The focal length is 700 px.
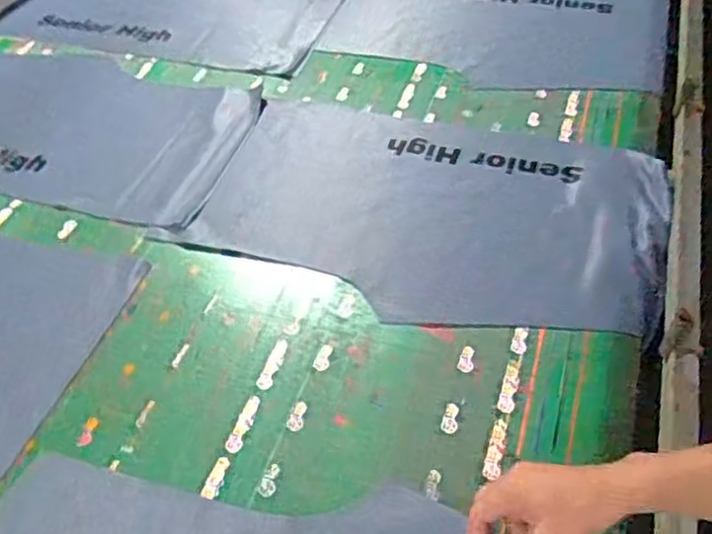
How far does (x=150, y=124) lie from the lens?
112.4 cm

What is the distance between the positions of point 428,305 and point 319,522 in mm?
282

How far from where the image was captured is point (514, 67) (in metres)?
1.333

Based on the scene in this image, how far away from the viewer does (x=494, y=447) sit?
27.10 inches

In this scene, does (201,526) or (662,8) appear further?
(662,8)

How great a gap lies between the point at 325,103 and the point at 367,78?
88 mm

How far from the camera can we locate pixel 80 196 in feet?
3.415

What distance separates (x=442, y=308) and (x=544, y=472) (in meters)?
0.269

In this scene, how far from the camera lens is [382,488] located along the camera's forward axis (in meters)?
0.665

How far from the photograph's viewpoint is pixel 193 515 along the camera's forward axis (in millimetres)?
656

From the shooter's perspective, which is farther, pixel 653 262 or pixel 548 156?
pixel 548 156

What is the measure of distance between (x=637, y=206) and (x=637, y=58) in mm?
596

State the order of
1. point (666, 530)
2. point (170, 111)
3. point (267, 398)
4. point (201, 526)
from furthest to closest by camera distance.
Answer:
point (170, 111)
point (267, 398)
point (201, 526)
point (666, 530)

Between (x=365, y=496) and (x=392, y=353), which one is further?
(x=392, y=353)

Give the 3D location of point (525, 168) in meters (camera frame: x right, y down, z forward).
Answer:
(0.240, -0.140, 0.986)

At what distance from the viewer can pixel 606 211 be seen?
0.906 m

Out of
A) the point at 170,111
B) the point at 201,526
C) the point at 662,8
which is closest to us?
the point at 201,526

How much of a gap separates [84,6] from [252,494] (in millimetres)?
1123

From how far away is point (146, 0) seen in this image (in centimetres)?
139.8

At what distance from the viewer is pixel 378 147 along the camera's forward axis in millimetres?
1036

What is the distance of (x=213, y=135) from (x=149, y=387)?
450 mm

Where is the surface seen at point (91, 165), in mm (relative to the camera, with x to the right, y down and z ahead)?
(-396, -152, 1084)

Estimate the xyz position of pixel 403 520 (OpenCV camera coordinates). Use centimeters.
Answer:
(4.4, 23.3, 64.2)
